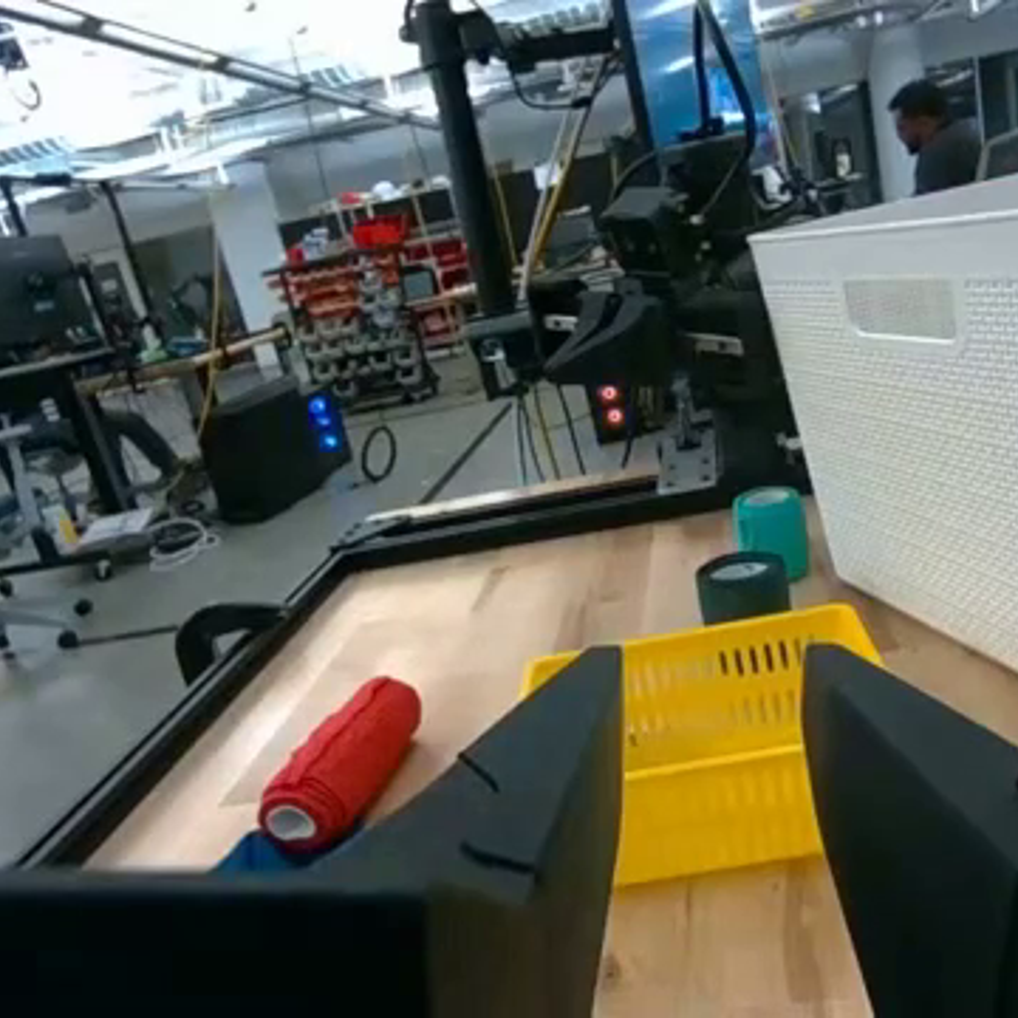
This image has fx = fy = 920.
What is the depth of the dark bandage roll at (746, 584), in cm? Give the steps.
Real size ≈ 4.5 cm
Edges: (700, 593), (784, 577)
Apparent size = √((784 - 700)² + (593 - 577)²) = 86 px
Distance from the camera = focal length × real size / apparent size = 920 × 4.5 / 86 = 48.1 cm
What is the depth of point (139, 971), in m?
0.036
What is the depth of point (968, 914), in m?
0.066
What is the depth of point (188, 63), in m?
4.763
